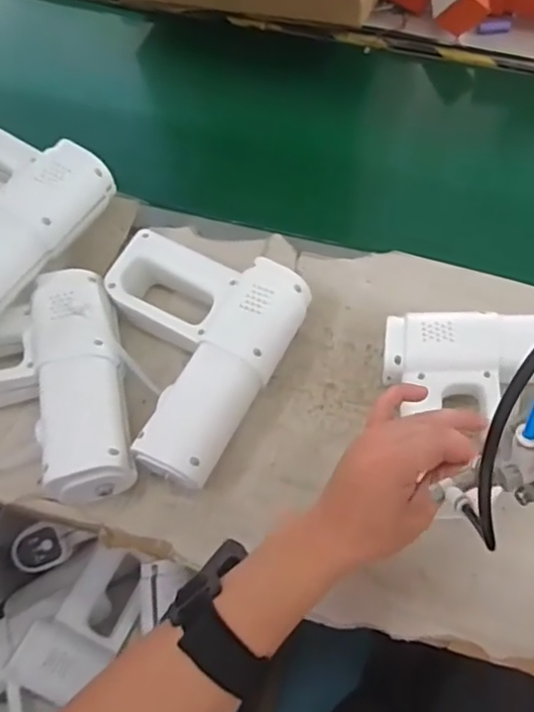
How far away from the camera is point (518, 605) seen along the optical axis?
0.455 metres

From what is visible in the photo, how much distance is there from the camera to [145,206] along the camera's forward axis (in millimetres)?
710

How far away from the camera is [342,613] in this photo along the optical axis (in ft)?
1.500

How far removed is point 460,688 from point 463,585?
174mm

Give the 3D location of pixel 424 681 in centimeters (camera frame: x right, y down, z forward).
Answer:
(16.1, 32.0, 58.5)

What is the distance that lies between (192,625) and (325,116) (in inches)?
37.64

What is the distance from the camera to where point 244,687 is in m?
0.858

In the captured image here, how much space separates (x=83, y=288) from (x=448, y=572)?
40.7 centimetres

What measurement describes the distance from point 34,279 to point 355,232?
0.781 metres

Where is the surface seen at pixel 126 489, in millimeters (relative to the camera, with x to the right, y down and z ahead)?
(-110, 109, 531)

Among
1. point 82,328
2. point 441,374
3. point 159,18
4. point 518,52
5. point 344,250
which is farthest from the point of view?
point 159,18

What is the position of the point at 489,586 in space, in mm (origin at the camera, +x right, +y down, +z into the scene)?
(183, 185, 466)

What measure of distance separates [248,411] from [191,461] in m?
0.087

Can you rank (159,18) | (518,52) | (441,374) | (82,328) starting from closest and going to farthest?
(441,374) → (82,328) → (518,52) → (159,18)

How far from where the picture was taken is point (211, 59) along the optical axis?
3.407ft

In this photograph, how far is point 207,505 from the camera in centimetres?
52.9

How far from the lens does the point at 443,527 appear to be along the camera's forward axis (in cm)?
48.7

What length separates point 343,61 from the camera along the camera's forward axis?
98.4 centimetres

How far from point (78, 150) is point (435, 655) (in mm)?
615

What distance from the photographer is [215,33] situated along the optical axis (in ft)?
3.218

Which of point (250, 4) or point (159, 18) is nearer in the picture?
point (250, 4)

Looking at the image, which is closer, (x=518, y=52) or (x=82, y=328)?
(x=82, y=328)
